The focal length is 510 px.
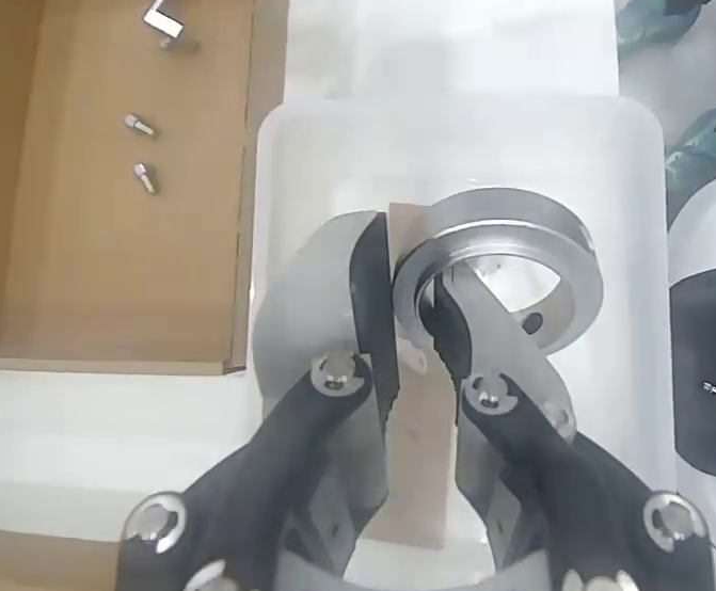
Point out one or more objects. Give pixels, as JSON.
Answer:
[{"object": "clear tray", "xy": [397, 155]}, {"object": "metal ring", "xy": [505, 217]}]

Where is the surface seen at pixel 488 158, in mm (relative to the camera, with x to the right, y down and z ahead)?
(89, -94, 338)

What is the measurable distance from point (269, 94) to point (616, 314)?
0.27 metres

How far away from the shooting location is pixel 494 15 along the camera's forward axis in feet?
1.13

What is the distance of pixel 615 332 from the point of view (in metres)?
0.31

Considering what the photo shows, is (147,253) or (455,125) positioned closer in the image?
(455,125)

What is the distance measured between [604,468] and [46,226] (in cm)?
41.7

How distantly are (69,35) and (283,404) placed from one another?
0.44 metres

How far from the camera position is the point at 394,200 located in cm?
34.8

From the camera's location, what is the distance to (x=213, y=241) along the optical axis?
1.193 feet

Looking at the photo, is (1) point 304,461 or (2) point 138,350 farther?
(2) point 138,350

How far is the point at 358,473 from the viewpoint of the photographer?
0.309ft

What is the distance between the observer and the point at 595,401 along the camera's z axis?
307mm

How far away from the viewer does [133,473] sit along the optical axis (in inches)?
14.52

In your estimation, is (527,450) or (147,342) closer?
(527,450)

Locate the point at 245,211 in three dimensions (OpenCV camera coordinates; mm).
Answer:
(-69, -52, 323)

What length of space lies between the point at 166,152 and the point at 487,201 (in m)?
0.32

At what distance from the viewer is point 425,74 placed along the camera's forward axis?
0.35 meters
